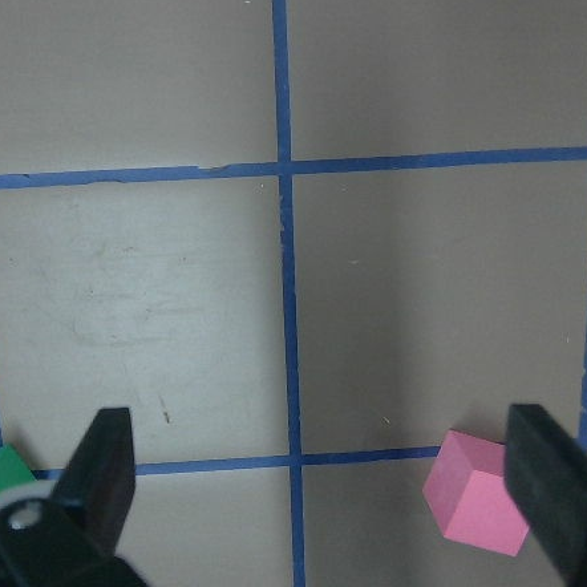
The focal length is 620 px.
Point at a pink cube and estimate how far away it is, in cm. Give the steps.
Pixel: (473, 510)
Opposite edges: (466, 542), (494, 444)
Span in the image = sqrt((494 - 466)^2 + (542 - 444)^2) = 102 px
Real span ≈ 7.8 cm
Distance = focal length * real span / span in the image = 620 * 7.8 / 102 = 47.4 cm
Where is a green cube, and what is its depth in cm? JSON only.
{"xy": [1, 470], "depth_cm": 47.6}
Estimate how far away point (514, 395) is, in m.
0.504
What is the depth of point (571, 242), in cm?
47.7
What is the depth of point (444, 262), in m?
0.477
